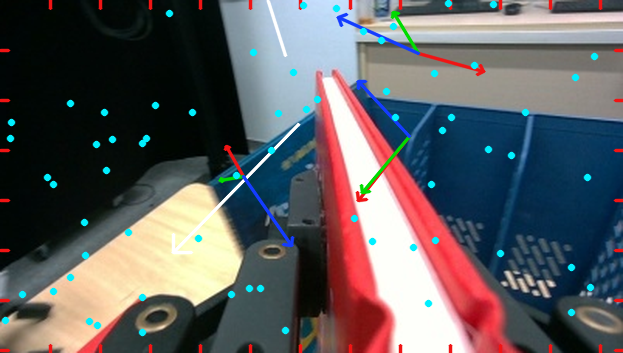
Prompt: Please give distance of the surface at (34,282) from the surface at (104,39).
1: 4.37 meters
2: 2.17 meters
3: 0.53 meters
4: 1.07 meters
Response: 4: 1.07 meters

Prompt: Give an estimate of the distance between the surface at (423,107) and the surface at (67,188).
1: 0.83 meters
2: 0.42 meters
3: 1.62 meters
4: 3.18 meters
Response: 3: 1.62 meters

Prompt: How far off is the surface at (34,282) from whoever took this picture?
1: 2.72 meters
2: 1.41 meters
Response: 2: 1.41 meters

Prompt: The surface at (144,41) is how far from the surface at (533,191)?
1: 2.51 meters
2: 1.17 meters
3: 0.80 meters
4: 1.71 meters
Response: 4: 1.71 meters

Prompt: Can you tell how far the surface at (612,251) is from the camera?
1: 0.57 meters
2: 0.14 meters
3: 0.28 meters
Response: 3: 0.28 meters

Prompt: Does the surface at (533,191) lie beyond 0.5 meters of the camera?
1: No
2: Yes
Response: 1: No

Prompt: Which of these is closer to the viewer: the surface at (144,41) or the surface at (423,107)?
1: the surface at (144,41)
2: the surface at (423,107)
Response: 2: the surface at (423,107)

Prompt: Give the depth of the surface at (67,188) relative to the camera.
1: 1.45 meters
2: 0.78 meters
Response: 1: 1.45 meters

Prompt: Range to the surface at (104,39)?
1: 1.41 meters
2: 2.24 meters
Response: 1: 1.41 meters

